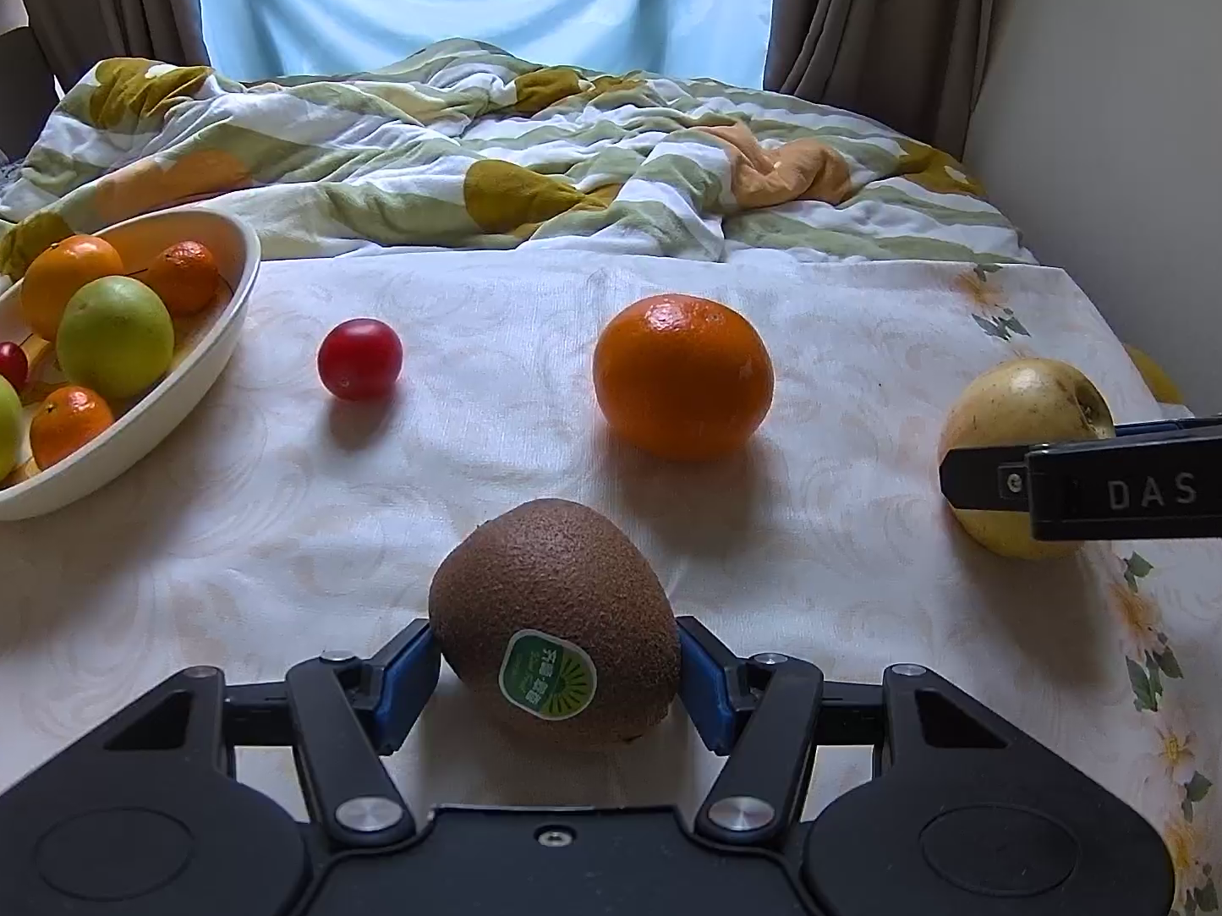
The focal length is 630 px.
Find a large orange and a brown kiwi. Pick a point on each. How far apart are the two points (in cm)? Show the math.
Large orange: at (682, 376), depth ≈ 17.9 cm
Brown kiwi: at (547, 609), depth ≈ 12.1 cm
Gap across the image ≈ 6.8 cm
Depth gap = 17.9 - 12.1 = 5.8 cm
Distance = sqrt(gap across the image^2 + depth gap^2) = sqrt(6.8^2 + 5.8^2) = 8.9 cm
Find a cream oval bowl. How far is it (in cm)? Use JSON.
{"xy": [217, 355], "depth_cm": 20.8}
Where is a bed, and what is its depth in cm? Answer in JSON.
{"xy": [852, 279], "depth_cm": 29.3}
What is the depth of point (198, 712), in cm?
7.9
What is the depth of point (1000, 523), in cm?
16.3
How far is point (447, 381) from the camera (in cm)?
22.6
